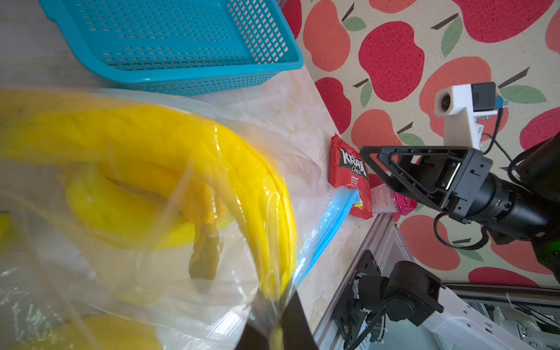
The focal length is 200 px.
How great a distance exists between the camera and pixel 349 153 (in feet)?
1.805

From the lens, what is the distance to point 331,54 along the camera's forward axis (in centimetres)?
61.6

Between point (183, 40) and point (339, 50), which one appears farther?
point (339, 50)

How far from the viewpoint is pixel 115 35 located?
0.289 meters

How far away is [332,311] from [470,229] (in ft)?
1.514

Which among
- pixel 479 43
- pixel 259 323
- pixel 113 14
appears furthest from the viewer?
pixel 479 43

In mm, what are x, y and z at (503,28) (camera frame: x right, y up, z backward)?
(452, 265, -389)

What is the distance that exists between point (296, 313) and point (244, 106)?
38.7cm

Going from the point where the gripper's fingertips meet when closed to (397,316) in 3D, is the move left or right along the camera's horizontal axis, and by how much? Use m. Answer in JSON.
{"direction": "right", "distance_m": 0.211}

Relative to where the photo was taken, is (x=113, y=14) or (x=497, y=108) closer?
(x=497, y=108)

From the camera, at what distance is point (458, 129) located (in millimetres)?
220

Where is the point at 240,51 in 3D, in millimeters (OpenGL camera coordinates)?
(-81, 253, -441)

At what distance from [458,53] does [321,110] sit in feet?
1.050

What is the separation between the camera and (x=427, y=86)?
0.490 metres

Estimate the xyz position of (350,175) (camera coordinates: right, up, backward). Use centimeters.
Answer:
(19.6, -1.0, -51.6)

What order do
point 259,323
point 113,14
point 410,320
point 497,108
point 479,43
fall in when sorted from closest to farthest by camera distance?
point 259,323 < point 497,108 < point 113,14 < point 410,320 < point 479,43

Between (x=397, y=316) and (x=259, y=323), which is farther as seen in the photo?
(x=397, y=316)

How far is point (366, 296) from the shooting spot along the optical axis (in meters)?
0.402

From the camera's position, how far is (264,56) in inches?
16.92

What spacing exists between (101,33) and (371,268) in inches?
26.50

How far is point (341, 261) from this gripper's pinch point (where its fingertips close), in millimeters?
405

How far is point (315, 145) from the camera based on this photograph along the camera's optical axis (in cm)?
51.7

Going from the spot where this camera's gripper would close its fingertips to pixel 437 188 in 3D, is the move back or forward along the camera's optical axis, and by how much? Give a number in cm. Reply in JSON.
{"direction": "forward", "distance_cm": 11.1}

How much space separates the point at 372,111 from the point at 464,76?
204 mm

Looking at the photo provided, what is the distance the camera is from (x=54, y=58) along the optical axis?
24.1 centimetres

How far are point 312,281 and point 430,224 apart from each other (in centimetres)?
46.1

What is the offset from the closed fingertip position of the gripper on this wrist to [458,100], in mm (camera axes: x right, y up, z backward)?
(192, 120, -111)
